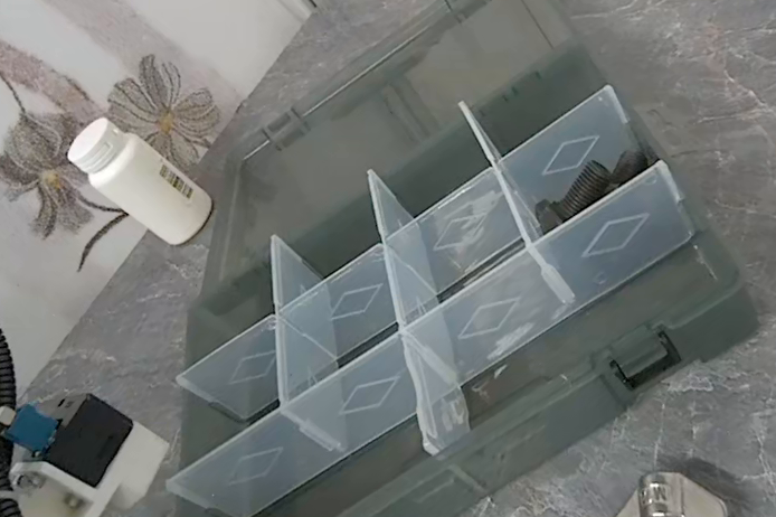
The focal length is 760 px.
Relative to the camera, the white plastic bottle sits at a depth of 60.0 cm.
